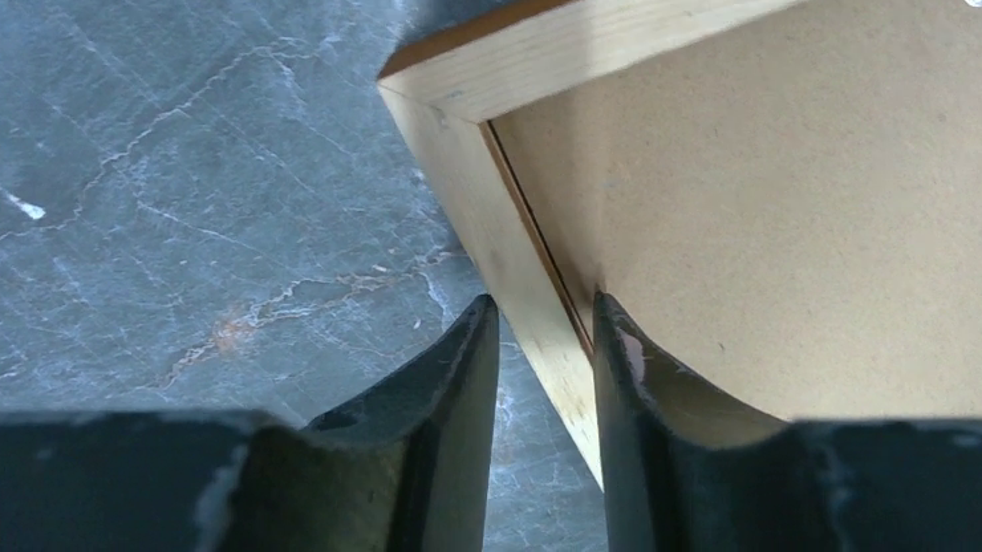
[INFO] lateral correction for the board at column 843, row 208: right
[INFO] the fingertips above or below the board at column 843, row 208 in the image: below
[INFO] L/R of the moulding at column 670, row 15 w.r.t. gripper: right
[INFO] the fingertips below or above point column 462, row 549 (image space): above
